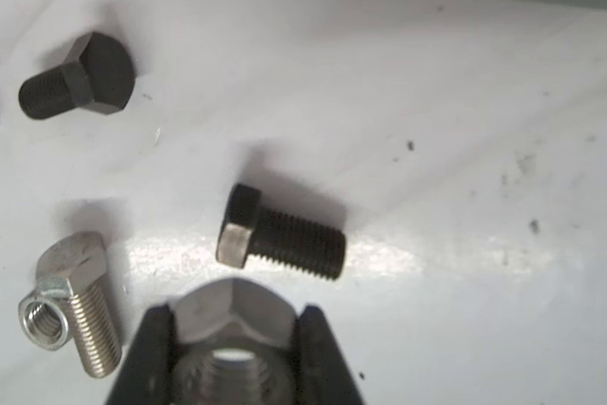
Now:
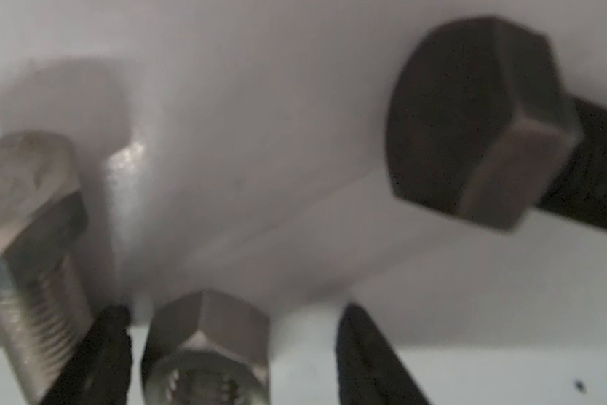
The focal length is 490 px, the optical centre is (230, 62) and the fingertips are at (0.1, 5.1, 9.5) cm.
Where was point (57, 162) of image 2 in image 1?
[92, 242]
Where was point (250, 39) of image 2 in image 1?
[169, 189]
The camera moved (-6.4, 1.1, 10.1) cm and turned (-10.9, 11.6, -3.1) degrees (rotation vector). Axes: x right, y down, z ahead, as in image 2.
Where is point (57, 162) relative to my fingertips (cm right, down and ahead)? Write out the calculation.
Same point in image 1: (92, 242)
Lens distortion: small
With the camera's turn undone = (92, 242) rotated by (10.9, -11.6, 3.1) degrees = (-21, 141)
Parallax in x = -21 − 57 = -78 px
Pixels from centre = -21 − 230 = -251 px
Depth = (focal length × move right − pixels from centre × move ahead) / parallax = (490 × (-6.4) − (-251) × 10.1) / (-78) = (-3136 − (-2535.1)) / (-78) = -600.9 / (-78) = 7.7 cm
Right of the camera = (x − centre x) × depth / focal length = (57 − 230) × 7.7 / 490 = -2.7 cm
Down from the camera = (y − centre y) × depth / focal length = (162 − 62) × 7.7 / 490 = 1.6 cm
From the fingertips = (right, down, depth) − fingertips = (-2.7, 1.6, 7.7) − (0.1, 5.1, 9.5) = (-2.8, -3.5, -1.8) cm
Between the fingers? no
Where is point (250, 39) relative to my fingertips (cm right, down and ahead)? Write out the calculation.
Same point in image 1: (169, 189)
Lens distortion: small
With the camera's turn undone = (169, 189) rotated by (10.9, -11.6, 3.1) degrees = (63, 90)
Parallax in x = 63 − 250 = -187 px
Pixels from centre = 63 − 230 = -167 px
Depth = (focal length × move right − pixels from centre × move ahead) / parallax = (490 × (-6.4) − (-167) × 10.1) / (-187) = (-3136 − (-1686.7)) / (-187) = -1449.3 / (-187) = 7.8 cm
Right of the camera = (x − centre x) × depth / focal length = (250 − 230) × 7.8 / 490 = 0.3 cm
Down from the camera = (y − centre y) × depth / focal length = (39 − 62) × 7.8 / 490 = -0.4 cm
From the fingertips = (right, down, depth) − fingertips = (0.3, -0.4, 7.8) − (0.1, 5.1, 9.5) = (0.2, -5.5, -1.7) cm
Between the fingers? no
